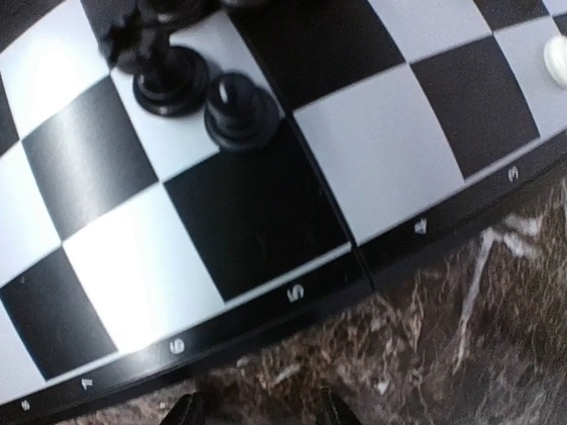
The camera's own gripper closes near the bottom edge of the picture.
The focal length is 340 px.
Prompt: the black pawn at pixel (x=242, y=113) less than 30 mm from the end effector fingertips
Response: No.

